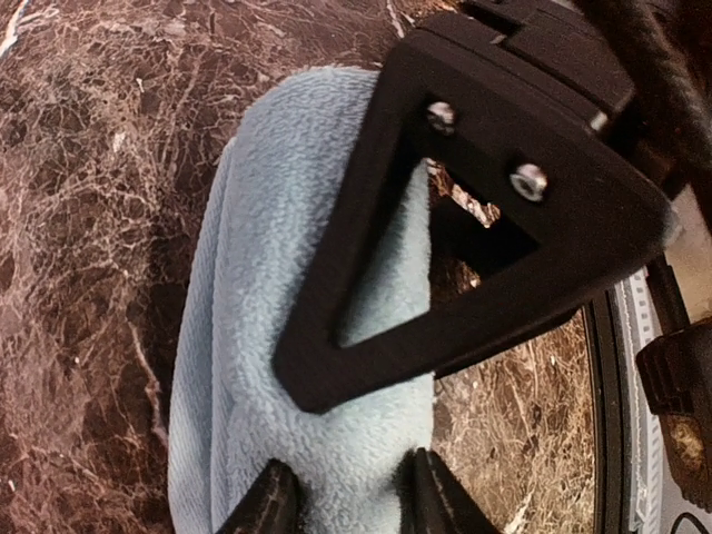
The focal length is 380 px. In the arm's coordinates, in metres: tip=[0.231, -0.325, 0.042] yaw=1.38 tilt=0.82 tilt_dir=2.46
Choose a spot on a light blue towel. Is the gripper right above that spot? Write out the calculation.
Light blue towel: at (236, 419)
Where the gripper would land: (356, 470)
Gap right in the image ≈ -0.031 m
Gap up in the image ≈ 0.015 m
Image right, in the arm's axes = (cos(yaw), sin(yaw)) = (cos(1.38), sin(1.38)) = (0.190, 0.982)
Image up, in the arm's axes = (-sin(yaw), cos(yaw)) = (-0.982, 0.190)
Move = gap right * image right + gap up * image up = -0.031 * (0.190, 0.982) + 0.015 * (-0.982, 0.190) = (-0.021, -0.028) m
Target = tip + move = (0.231, -0.325) + (-0.021, -0.028) = (0.210, -0.353) m
Distance to move = sqrt((-0.021)^2 + (-0.028)^2) = 0.035 m
Lined up (within 0.02 m)? 0.035 >= 0.02, so no
